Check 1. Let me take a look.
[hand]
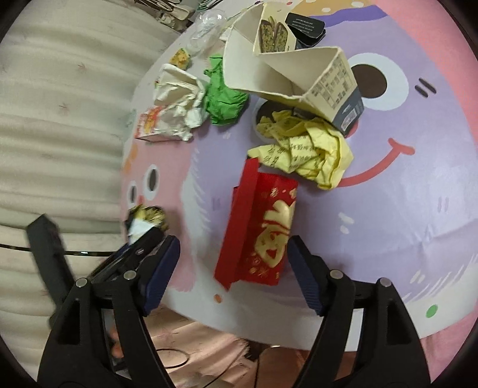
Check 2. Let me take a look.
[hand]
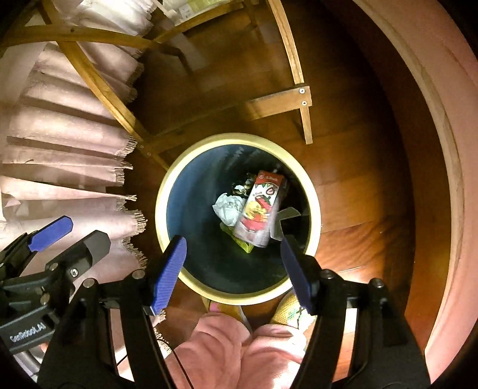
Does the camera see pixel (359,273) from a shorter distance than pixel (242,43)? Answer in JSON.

{"estimate": true}

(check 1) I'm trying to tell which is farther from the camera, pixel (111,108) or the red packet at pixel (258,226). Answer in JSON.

{"estimate": "pixel (111,108)"}

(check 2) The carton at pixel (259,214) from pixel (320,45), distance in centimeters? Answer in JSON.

{"estimate_cm": 55.0}

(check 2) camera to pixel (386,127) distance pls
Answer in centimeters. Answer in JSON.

{"estimate_cm": 34.6}

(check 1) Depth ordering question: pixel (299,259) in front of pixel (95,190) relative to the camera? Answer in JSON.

{"estimate": true}

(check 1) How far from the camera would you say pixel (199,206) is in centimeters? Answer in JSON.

{"estimate_cm": 21.8}

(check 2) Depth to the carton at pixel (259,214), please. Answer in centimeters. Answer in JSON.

{"estimate_cm": 33.7}

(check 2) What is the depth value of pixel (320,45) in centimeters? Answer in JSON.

{"estimate_cm": 40.1}

